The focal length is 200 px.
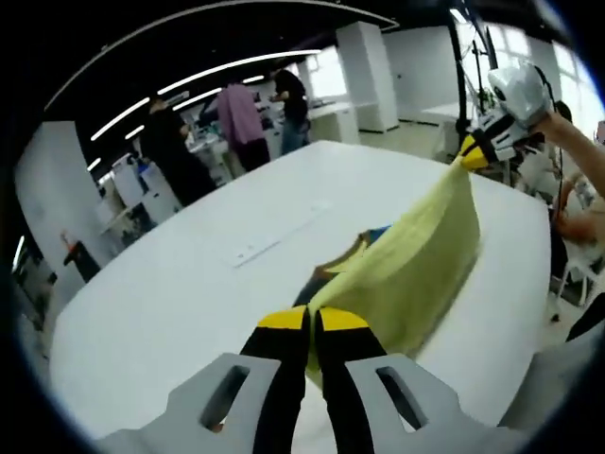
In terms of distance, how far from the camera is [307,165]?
831mm

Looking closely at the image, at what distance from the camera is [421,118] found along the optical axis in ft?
12.37

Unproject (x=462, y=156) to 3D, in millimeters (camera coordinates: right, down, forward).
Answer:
(228, -99, 226)

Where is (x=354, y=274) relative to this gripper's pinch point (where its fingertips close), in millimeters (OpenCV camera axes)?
(33, -13, 14)

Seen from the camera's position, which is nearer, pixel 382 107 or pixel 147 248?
pixel 147 248

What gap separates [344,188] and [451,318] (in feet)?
1.54

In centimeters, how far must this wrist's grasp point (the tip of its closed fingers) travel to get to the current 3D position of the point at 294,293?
23.4

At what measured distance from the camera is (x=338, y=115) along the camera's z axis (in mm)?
2654

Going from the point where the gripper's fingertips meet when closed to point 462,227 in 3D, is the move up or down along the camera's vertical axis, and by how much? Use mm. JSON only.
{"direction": "up", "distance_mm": 43}

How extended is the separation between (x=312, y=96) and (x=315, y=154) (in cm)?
525.3

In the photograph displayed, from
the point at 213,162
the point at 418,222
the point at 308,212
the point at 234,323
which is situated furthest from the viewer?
the point at 213,162

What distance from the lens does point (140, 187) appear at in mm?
1591

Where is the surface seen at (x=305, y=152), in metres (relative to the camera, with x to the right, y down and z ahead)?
(-0.026, -0.360, 0.997)

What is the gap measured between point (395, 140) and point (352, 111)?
1.02 metres

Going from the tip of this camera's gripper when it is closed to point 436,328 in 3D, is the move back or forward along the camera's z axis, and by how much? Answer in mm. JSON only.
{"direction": "forward", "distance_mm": 94}

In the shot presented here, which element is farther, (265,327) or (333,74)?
(333,74)

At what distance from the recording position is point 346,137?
9.492 feet

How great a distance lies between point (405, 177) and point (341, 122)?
2542mm

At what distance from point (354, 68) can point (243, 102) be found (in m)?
3.34

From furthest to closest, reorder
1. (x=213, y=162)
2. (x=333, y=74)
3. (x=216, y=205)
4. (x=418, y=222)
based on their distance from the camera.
1. (x=333, y=74)
2. (x=213, y=162)
3. (x=216, y=205)
4. (x=418, y=222)

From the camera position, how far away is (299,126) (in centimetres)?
209.8

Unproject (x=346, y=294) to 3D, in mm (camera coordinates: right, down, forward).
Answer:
(24, 49, 129)

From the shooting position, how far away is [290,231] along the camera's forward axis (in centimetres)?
49.3

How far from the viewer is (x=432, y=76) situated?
2902mm

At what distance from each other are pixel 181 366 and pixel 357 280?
1.191 feet

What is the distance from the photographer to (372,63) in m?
3.09

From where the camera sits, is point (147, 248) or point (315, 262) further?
point (147, 248)
